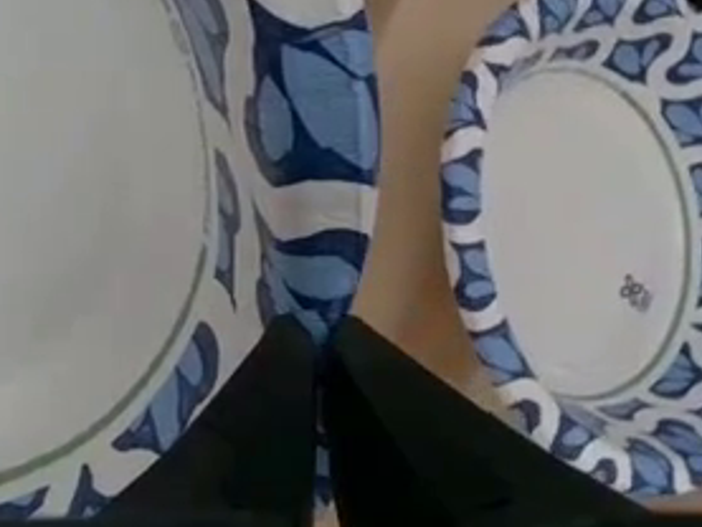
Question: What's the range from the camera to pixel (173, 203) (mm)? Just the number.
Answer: 152

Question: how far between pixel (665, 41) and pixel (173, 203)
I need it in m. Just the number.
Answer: 0.245

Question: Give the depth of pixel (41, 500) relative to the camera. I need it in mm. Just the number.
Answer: 148

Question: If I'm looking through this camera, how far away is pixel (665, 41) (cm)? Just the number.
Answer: 32.8

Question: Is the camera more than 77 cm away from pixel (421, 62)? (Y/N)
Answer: N

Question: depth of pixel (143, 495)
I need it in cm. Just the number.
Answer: 6.1

